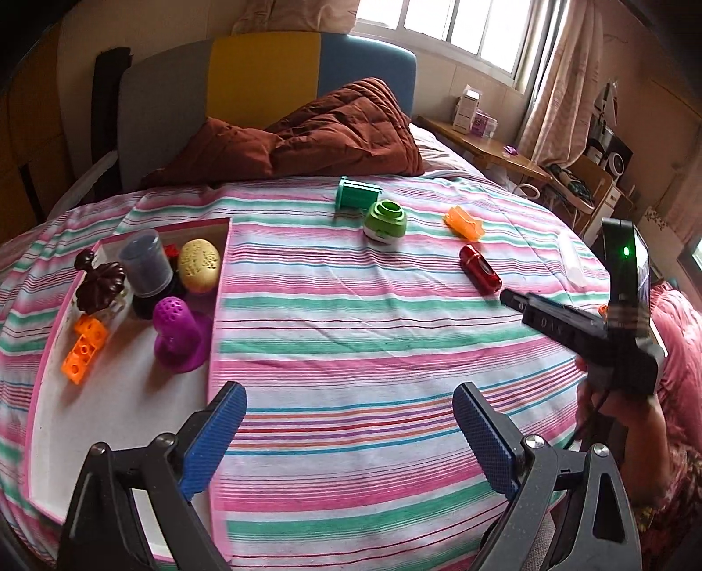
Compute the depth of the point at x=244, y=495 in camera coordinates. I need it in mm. Around 129 mm.
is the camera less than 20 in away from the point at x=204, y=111 No
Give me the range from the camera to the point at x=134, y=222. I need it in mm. I'd estimate 287 mm.
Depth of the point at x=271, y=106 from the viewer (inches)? The depth is 27.3 in.
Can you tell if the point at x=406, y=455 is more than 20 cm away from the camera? No
